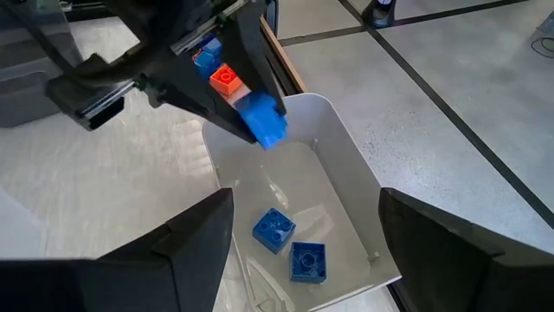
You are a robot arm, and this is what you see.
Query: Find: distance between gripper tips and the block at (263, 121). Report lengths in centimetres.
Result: roughly 9.3 cm
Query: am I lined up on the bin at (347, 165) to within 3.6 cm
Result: no
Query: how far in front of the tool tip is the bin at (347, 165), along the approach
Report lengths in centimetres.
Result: roughly 17.2 cm
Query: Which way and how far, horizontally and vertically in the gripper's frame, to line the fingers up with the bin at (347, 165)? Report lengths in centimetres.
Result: right 6.1 cm, then down 5.5 cm
